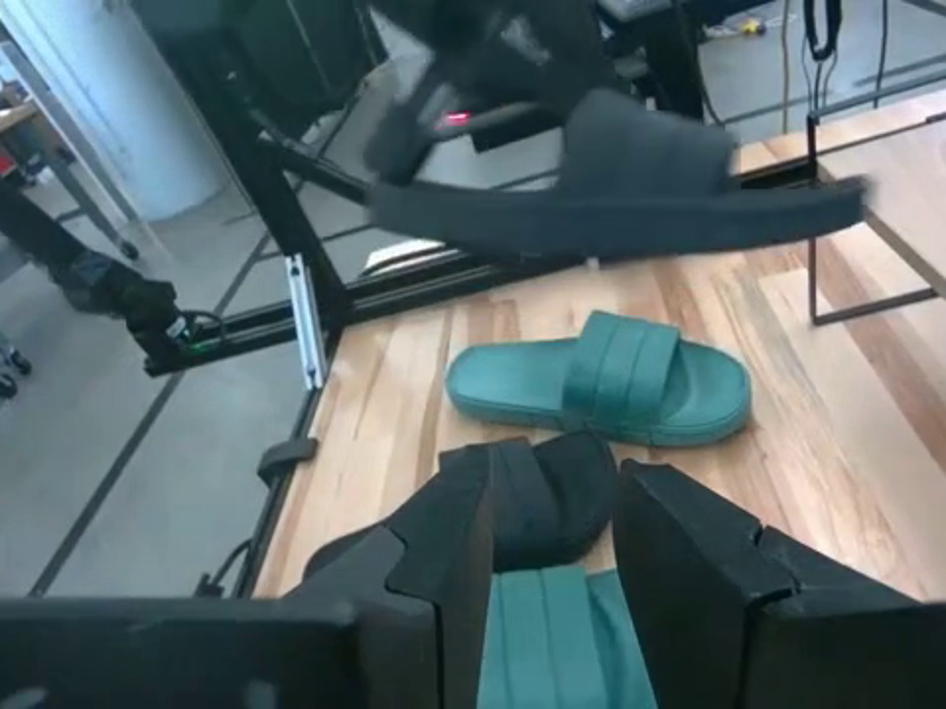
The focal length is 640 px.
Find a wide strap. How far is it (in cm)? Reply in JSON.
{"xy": [627, 345], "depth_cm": 49.3}
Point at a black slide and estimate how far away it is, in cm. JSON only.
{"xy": [552, 475], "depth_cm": 45.5}
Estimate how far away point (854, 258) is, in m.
0.582
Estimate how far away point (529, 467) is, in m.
0.443
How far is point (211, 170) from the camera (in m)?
4.514
